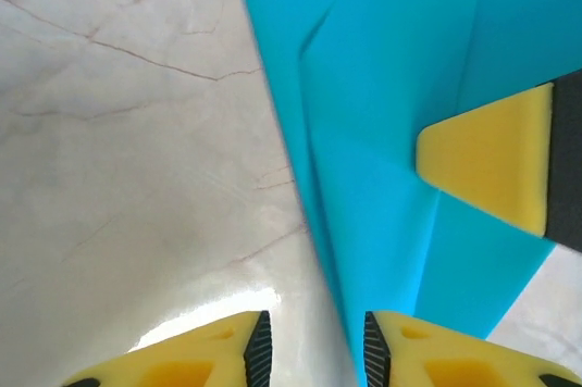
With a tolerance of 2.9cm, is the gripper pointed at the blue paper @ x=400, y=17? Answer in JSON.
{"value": false}

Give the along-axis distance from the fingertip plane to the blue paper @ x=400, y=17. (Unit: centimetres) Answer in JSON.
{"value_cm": 7.5}

